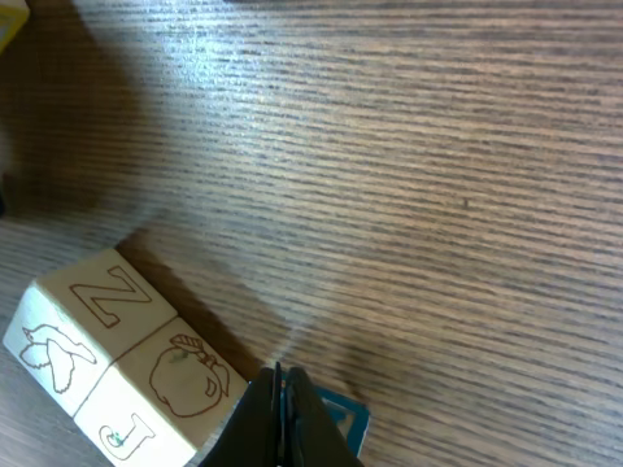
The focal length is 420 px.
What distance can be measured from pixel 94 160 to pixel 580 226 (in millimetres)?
126

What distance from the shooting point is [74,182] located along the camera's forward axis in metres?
0.127

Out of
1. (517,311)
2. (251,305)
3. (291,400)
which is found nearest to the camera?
(291,400)

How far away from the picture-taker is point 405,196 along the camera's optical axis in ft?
0.318

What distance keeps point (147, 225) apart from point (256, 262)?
3.6 centimetres

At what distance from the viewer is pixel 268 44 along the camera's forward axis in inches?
3.83

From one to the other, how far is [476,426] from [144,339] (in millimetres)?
88

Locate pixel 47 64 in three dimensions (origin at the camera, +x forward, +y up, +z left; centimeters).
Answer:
(11.9, 5.0, 7.8)

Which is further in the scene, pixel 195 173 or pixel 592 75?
pixel 195 173

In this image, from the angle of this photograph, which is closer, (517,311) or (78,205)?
(517,311)

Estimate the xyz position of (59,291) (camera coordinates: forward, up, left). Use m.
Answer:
(0.104, -0.015, 0.065)

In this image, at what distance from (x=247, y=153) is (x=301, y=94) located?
20mm

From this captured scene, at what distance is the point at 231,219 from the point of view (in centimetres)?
11.3

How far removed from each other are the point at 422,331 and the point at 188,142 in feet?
0.252

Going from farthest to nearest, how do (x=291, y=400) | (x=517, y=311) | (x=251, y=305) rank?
(x=251, y=305)
(x=517, y=311)
(x=291, y=400)

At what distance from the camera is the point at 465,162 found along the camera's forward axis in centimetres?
9.1

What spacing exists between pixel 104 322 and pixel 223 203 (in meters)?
0.044

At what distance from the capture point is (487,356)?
10.1 cm

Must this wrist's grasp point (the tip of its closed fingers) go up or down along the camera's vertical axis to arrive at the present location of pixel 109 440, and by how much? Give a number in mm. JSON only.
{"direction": "down", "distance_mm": 20}

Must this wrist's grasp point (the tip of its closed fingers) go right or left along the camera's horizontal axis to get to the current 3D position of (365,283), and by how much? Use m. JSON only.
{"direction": "right", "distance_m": 0.020}

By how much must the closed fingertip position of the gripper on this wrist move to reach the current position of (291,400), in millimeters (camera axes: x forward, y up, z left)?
(-19, 4, -3)

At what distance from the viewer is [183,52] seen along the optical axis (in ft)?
0.342

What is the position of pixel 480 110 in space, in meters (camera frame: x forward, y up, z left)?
(0.088, 0.025, -0.034)

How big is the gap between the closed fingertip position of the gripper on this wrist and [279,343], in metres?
0.024

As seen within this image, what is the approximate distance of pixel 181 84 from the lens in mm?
107

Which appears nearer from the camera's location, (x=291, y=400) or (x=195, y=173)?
(x=291, y=400)

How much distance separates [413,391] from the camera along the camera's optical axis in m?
0.109
